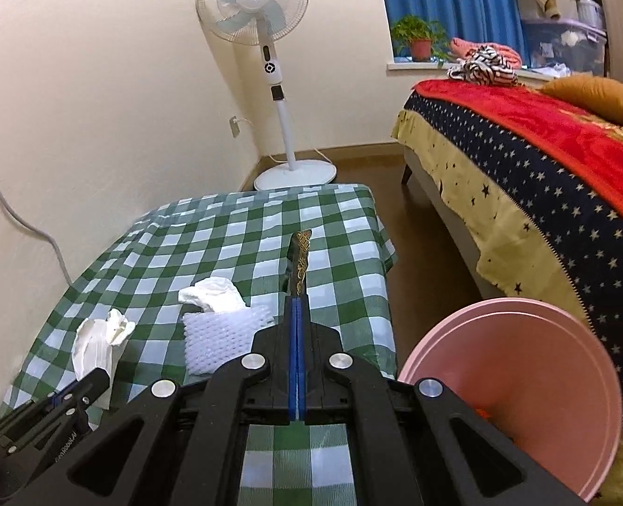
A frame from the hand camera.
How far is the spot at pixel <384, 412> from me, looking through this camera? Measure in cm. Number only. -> 6.1
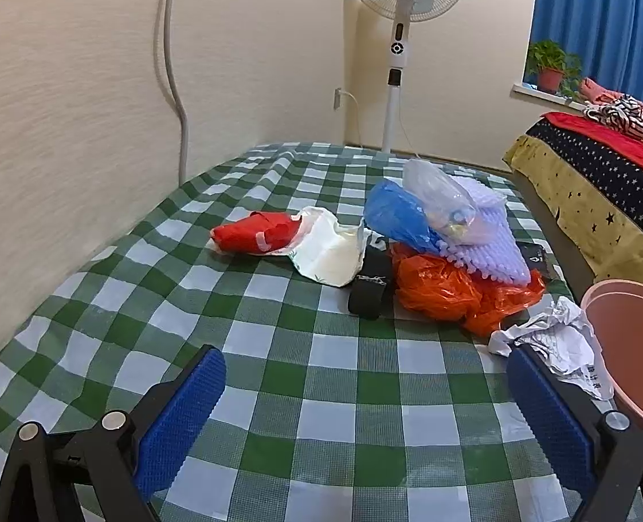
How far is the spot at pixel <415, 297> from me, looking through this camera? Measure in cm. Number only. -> 24.9
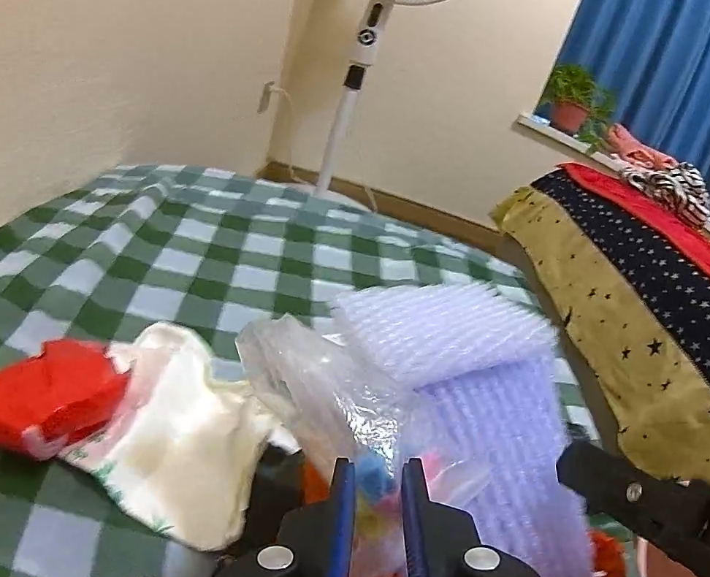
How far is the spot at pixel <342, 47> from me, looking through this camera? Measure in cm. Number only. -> 128.4
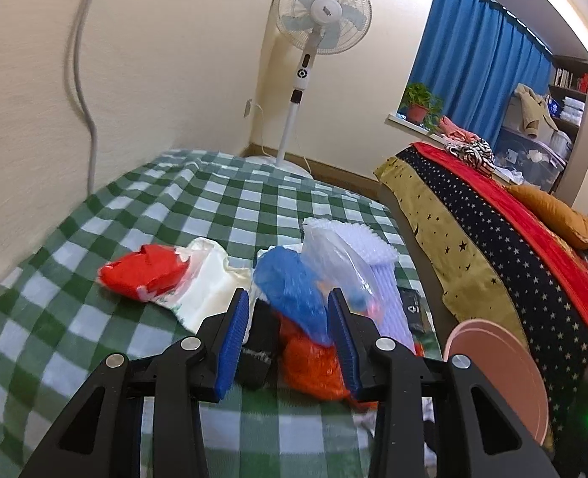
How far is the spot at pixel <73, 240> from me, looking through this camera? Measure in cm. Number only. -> 20.3
